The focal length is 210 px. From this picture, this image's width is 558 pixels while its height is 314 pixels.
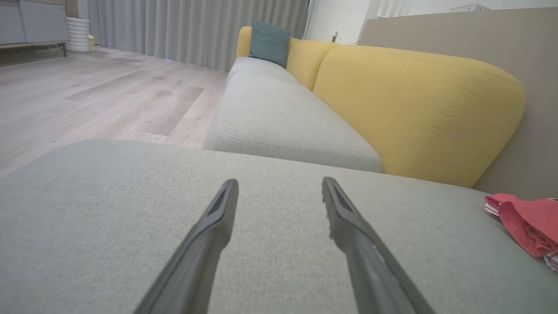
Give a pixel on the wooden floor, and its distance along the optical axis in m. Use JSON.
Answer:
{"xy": [87, 95], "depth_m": 1.397}

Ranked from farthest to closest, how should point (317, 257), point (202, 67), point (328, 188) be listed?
point (202, 67) → point (317, 257) → point (328, 188)

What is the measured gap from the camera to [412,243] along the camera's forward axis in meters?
0.283

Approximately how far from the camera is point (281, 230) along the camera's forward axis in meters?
0.256

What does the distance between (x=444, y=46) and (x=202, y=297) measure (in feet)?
4.220

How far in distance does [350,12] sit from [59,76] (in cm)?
245.4

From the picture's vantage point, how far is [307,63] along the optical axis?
5.760 feet

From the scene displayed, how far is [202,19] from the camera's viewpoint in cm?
300.7

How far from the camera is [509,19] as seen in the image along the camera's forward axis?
2.194ft

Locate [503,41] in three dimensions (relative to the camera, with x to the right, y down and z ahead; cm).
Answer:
(78.2, -43.6, 68.6)

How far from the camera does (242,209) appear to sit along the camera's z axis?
0.898ft

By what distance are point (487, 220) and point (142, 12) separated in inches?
159.97

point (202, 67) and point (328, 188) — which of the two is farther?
point (202, 67)

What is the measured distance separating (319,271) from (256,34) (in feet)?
9.066

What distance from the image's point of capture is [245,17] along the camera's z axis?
10.069 feet

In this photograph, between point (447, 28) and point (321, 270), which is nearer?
point (321, 270)

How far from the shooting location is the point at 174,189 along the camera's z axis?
0.929 feet

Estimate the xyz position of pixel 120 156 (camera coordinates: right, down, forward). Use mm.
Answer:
(-252, -16, 333)
